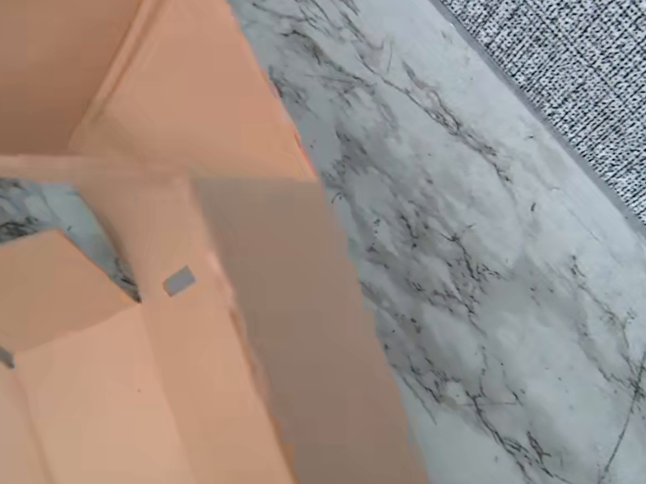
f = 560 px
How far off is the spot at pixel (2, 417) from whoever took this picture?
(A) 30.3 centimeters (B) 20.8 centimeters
B
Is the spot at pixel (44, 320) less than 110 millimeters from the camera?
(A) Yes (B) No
B
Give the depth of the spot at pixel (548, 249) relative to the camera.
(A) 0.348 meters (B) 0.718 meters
A
